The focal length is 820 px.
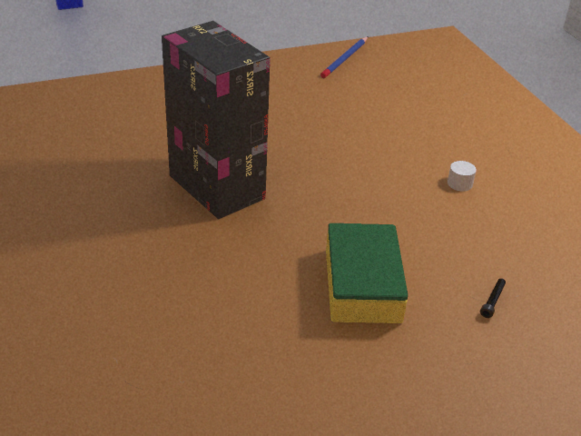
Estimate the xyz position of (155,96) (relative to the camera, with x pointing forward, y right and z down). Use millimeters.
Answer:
(1041, -171, -154)

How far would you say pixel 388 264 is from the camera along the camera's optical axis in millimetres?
755

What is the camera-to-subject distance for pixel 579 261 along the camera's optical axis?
0.826m

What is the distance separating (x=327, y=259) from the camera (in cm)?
79.9

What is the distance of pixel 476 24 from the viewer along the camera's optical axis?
2.796m

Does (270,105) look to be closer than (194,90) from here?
No

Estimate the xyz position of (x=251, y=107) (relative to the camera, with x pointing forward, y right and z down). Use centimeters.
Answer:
(79.7, -3.7, -10.7)

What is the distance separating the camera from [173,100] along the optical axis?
32.77 inches

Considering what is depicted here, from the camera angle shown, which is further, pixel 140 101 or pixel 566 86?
pixel 566 86

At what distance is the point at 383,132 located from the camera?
99.9 centimetres

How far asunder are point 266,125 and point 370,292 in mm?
209

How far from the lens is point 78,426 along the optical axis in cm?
64.3

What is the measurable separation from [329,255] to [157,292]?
16.5 cm

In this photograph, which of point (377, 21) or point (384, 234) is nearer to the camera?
point (384, 234)

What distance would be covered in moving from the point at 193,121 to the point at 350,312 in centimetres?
24.8

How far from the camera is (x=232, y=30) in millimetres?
2681

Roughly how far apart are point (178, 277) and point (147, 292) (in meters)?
0.034
